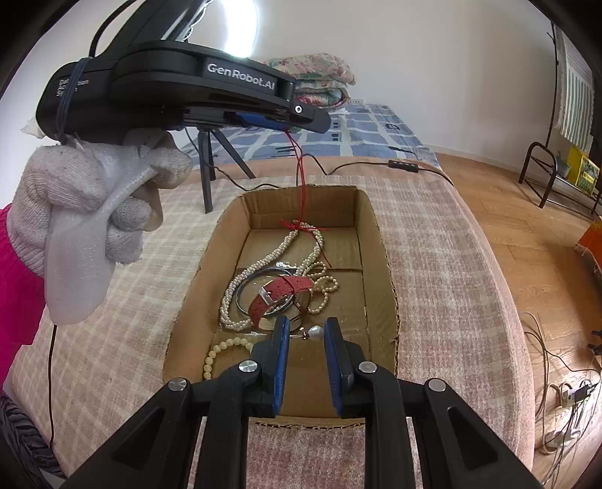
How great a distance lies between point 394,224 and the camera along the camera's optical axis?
0.324m

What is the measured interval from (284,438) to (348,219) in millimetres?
272

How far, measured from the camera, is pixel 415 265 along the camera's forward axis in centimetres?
26.6

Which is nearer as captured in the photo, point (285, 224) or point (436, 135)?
point (285, 224)

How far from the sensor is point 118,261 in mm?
104

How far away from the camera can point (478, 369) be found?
0.165 metres

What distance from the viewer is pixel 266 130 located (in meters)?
0.817

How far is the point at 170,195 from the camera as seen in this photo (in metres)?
0.481

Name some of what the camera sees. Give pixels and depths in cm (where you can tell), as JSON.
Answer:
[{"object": "metal bangle", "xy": [245, 290]}, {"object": "pearl necklace", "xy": [263, 263]}, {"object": "checked blanket", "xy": [433, 263], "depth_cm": 26.2}, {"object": "cardboard box", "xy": [377, 242], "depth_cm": 22.4}, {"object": "cream bead bracelet", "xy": [222, 347]}, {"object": "silver pearl earring", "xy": [315, 331], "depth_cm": 14.6}]

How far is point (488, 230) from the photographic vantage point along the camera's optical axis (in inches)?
30.45

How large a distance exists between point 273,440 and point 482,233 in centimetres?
41.5

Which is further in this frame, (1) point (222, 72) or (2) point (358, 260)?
(2) point (358, 260)

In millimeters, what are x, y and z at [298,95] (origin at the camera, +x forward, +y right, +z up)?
(889, -22, 784)

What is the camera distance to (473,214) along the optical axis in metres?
0.855

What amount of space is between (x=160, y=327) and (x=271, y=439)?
184 mm

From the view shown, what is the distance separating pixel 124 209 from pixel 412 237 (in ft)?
1.058

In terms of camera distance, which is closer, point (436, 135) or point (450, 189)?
point (450, 189)

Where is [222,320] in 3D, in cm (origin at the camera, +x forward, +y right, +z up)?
(22.8, -8.5, -6.2)
